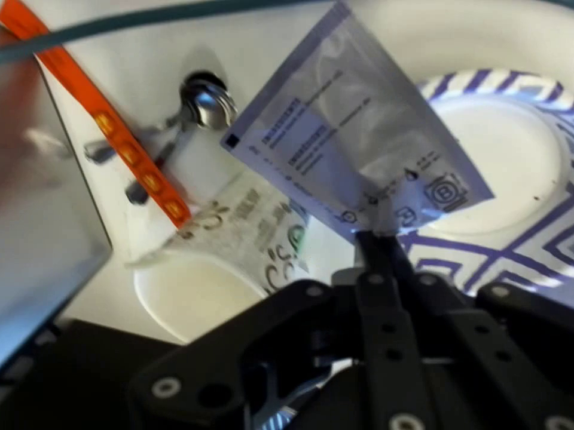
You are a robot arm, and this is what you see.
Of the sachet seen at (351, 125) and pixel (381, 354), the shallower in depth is pixel (381, 354).
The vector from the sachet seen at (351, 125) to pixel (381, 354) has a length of 7.9 centimeters.
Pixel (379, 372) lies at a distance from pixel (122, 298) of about 45.6 centimeters.
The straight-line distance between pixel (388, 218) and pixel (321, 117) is 4.4 centimeters.
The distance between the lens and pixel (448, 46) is 22.3 centimeters.
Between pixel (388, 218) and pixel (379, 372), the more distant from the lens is pixel (388, 218).
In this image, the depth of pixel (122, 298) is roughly 48.7 centimeters.
